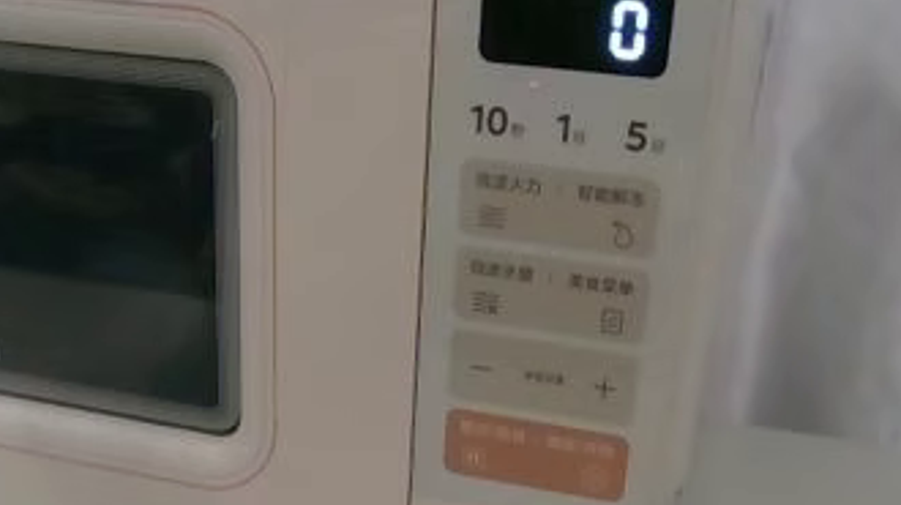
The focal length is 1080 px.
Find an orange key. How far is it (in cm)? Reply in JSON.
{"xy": [536, 457], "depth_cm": 34.5}
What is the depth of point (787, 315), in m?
0.662
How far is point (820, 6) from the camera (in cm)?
59.4
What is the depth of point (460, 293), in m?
0.332
